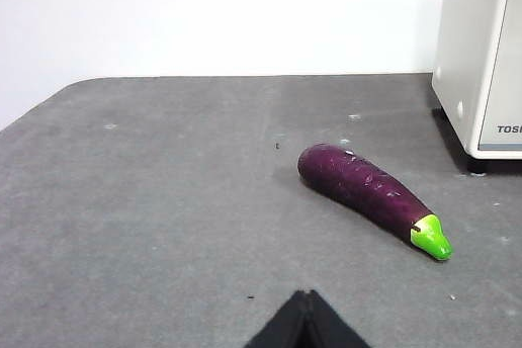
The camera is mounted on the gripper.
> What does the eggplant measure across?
4.0 cm
